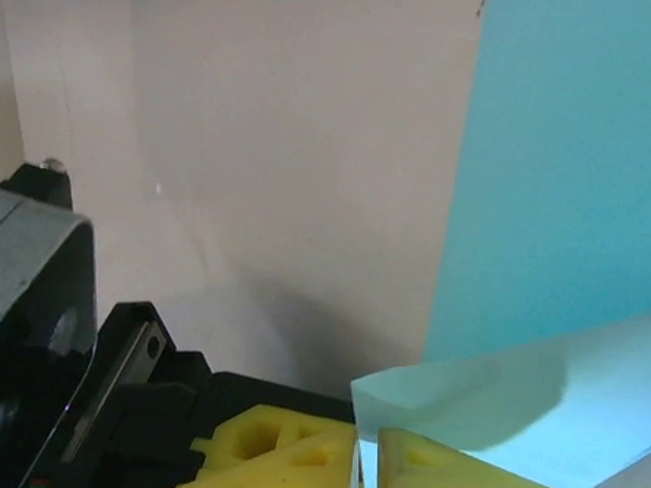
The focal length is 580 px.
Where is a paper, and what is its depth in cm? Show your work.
Pixel: (562, 411)
Endpoints: (587, 332), (623, 466)
Size in the image = sqrt((623 - 587)^2 + (466 - 332)^2) = 139 px
Physical size ≈ 2.5 cm
Distance from the camera = focal length * physical size / size in the image = 580 * 2.5 / 139 = 10.4 cm
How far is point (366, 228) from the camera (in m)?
0.149
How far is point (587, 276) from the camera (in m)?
0.101
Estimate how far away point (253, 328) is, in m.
0.212
